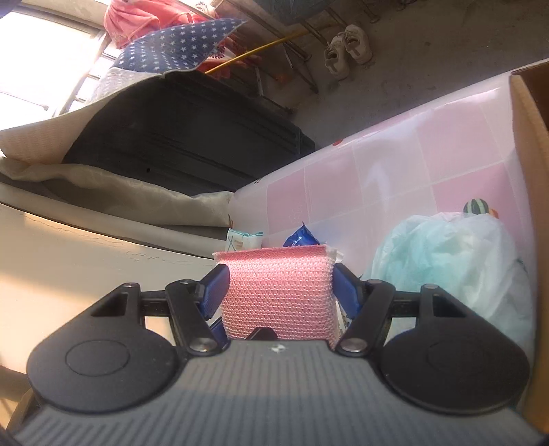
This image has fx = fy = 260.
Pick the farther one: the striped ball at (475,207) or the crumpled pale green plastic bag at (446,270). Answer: The striped ball.
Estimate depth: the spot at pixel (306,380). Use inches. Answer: 1.8 inches.
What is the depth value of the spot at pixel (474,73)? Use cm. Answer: 57.7 centimetres.
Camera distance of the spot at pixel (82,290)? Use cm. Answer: 32.1 centimetres.
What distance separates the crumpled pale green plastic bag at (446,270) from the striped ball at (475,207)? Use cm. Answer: 12.8 centimetres.
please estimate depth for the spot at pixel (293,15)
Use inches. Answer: 36.4 inches.
